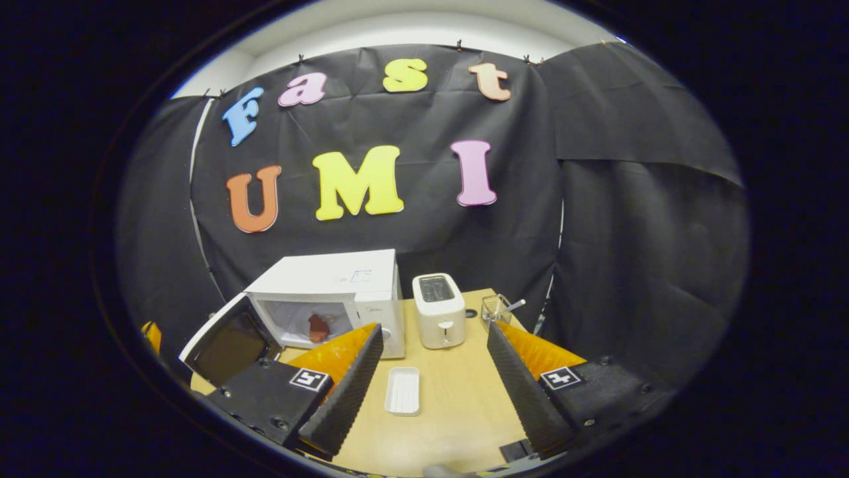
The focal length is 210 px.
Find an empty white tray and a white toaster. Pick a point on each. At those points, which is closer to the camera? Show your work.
Empty white tray: pixel (402, 390), depth ≈ 39.0 cm
White toaster: pixel (438, 309), depth ≈ 51.8 cm
Comparison: 39.0 < 51.8
Closer: empty white tray
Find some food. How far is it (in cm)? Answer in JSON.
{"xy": [318, 326], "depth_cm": 56.1}
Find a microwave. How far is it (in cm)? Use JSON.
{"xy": [331, 285], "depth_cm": 47.0}
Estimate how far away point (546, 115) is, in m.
0.751
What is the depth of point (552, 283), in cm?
105.4
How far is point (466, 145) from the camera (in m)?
0.783
